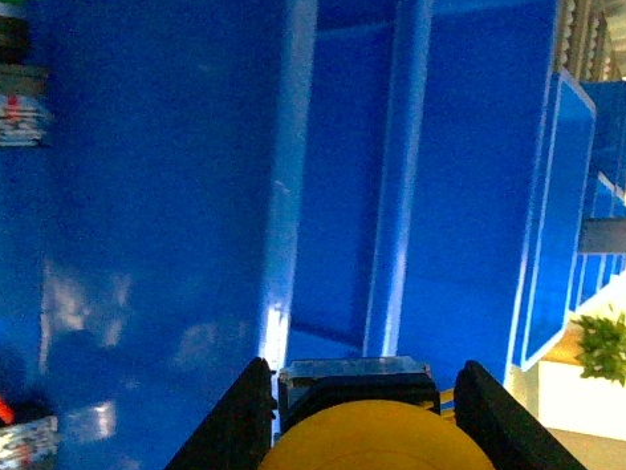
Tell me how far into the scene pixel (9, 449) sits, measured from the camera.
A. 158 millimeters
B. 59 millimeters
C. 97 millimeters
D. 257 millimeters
D
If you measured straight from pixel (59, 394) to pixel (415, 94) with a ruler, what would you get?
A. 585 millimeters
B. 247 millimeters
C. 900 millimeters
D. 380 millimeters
B
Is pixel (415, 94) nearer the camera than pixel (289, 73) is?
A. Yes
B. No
B
